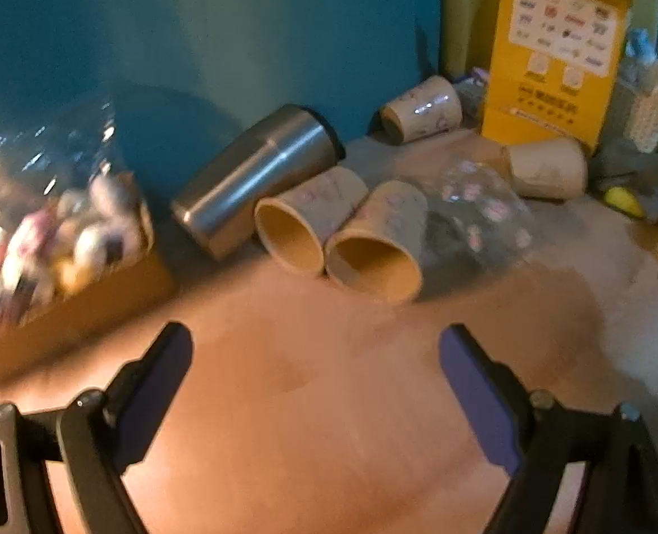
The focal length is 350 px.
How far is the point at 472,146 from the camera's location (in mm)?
387

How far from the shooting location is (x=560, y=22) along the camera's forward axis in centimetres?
22.9

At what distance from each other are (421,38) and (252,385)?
0.439 m

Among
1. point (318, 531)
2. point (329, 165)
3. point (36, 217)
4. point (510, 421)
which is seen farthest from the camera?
point (329, 165)

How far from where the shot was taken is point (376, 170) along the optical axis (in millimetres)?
371

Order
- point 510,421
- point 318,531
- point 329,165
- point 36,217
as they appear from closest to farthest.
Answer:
point 510,421, point 318,531, point 36,217, point 329,165

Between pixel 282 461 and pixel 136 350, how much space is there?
150mm

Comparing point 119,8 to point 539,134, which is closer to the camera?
point 119,8

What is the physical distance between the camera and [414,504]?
0.575 feet

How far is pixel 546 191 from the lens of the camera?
0.970 feet

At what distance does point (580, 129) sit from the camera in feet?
0.942

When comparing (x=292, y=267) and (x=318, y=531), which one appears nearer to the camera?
(x=318, y=531)

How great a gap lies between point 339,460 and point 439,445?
0.065 meters

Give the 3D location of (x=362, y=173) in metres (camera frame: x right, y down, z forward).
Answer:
(0.037, -0.102, 0.368)

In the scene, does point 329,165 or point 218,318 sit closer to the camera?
point 218,318

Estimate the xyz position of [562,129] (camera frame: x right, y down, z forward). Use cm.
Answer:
(27.1, -14.9, 30.5)

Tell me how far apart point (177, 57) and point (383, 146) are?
256 millimetres

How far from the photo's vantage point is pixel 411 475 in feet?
0.616

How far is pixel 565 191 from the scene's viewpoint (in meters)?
0.286

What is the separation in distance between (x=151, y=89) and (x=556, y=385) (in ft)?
1.407

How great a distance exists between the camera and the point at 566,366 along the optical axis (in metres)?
0.216

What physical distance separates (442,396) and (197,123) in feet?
1.102

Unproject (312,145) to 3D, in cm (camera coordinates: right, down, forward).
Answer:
(-1.5, -10.9, 29.7)
